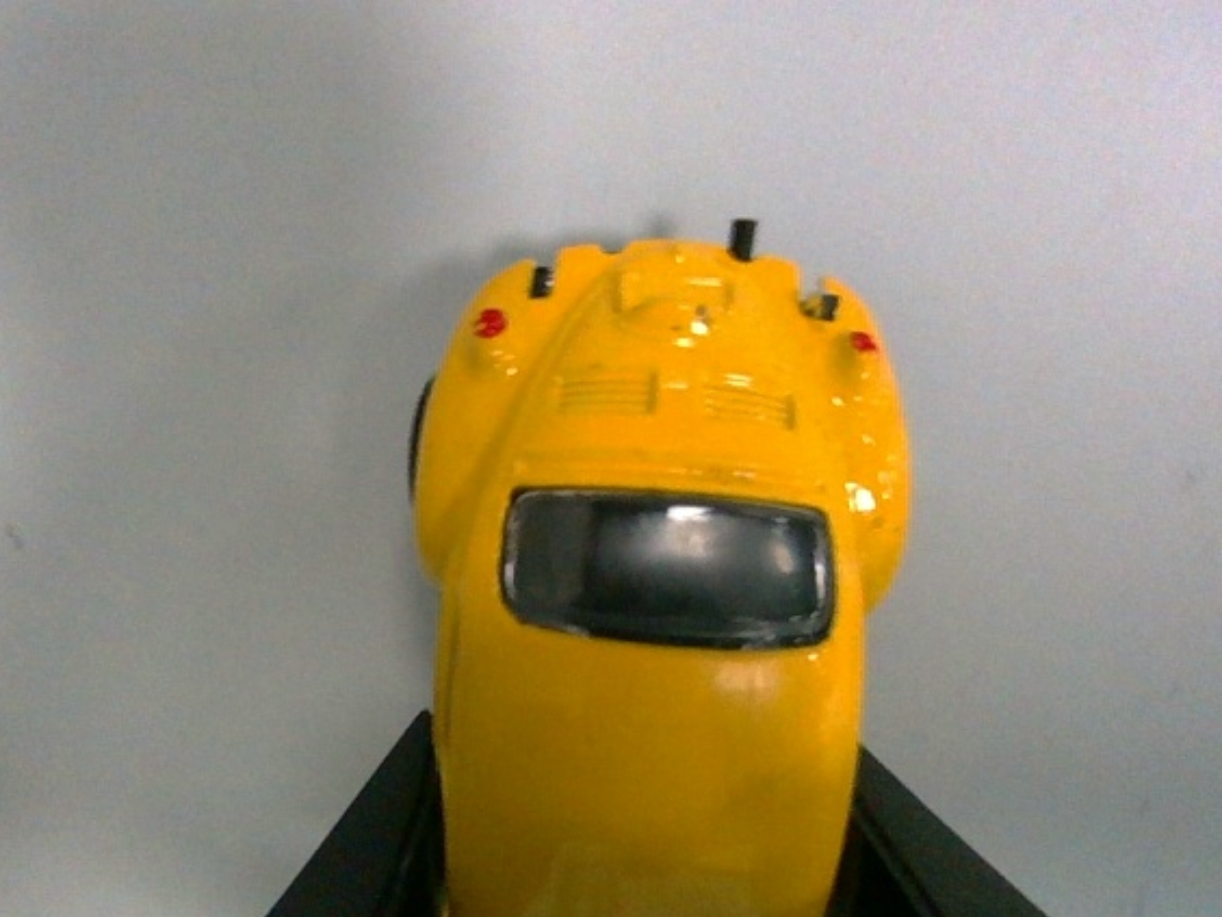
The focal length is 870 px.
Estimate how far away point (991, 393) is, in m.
0.098
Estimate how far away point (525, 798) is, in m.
0.070
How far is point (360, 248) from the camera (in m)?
0.104
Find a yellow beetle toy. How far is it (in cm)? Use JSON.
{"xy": [648, 714], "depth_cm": 6.7}
